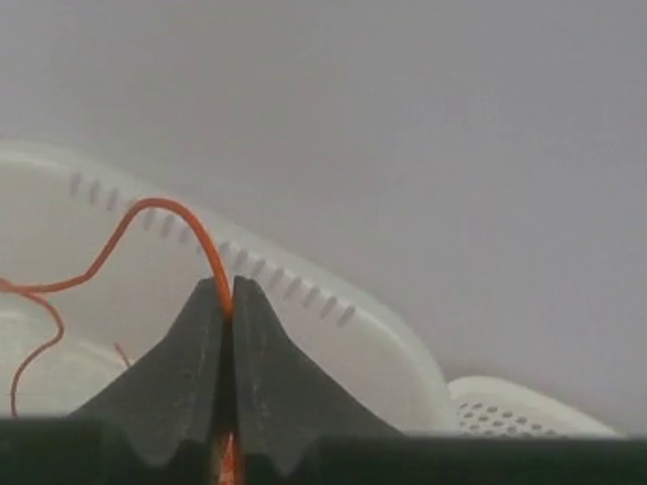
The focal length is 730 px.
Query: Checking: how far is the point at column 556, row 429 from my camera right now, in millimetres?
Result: 541 millimetres from the camera.
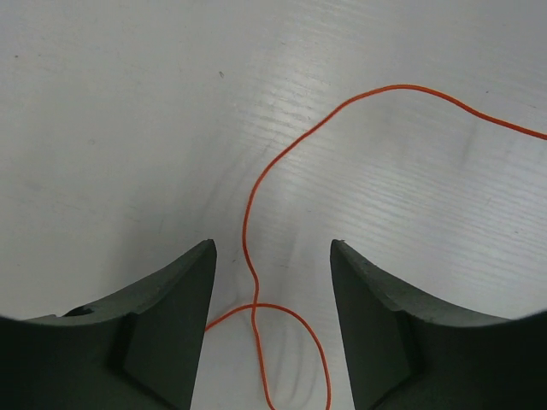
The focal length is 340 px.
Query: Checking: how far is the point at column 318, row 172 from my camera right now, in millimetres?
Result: 178 millimetres from the camera.
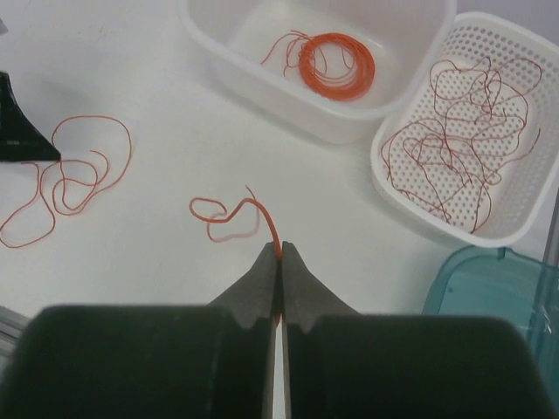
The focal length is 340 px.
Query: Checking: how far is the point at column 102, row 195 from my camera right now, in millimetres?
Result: 533 millimetres from the camera.
